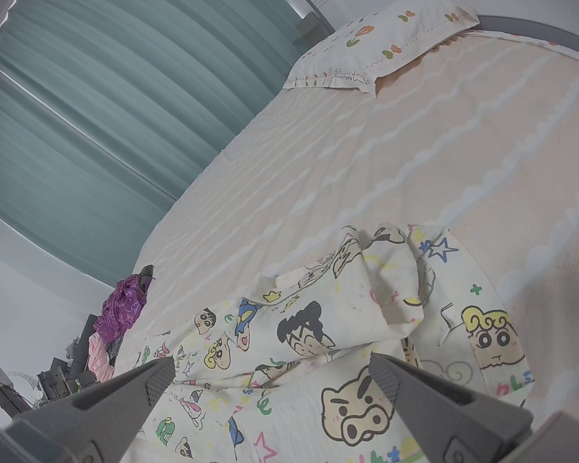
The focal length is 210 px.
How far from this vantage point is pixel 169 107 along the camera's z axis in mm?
1211

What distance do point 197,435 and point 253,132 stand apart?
0.973 meters

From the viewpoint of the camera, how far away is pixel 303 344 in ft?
0.434

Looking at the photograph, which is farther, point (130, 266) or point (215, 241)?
point (130, 266)

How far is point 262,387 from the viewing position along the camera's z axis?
15.7 cm

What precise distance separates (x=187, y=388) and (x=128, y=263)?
2.385 m

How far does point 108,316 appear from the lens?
0.586 meters

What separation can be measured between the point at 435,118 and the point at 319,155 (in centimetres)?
18.8

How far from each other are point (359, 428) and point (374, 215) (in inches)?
7.32

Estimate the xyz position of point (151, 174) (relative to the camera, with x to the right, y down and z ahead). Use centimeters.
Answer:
(-109.4, -48.5, 144.4)

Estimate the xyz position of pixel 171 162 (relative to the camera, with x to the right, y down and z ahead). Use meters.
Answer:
(-0.903, -0.558, 1.443)

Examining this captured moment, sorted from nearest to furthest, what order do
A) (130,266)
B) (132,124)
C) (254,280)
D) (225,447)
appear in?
1. (225,447)
2. (254,280)
3. (132,124)
4. (130,266)

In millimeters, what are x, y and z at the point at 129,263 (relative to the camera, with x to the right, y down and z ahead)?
(-1764, 321, 1883)

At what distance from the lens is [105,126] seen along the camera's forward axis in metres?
1.116

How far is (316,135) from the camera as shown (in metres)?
0.418

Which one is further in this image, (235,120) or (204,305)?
(235,120)

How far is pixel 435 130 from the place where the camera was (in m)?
0.220

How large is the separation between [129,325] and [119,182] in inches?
54.84

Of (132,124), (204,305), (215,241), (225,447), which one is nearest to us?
(225,447)

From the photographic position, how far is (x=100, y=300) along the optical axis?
181.6 centimetres

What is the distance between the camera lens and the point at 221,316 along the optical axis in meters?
0.262

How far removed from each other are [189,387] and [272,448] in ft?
0.450

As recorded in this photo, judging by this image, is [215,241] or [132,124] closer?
[215,241]
